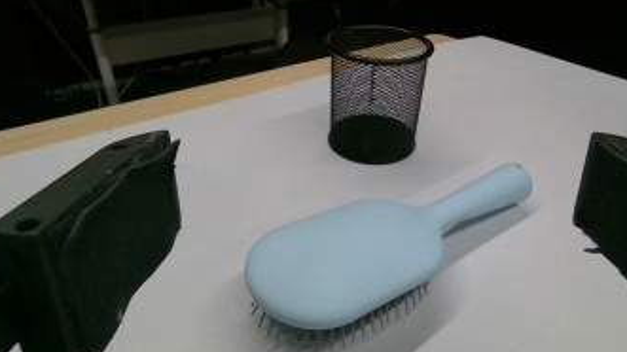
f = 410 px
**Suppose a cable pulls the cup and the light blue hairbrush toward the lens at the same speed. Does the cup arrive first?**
no

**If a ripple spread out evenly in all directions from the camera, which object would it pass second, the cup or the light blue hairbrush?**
the cup

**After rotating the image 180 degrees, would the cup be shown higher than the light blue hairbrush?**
no

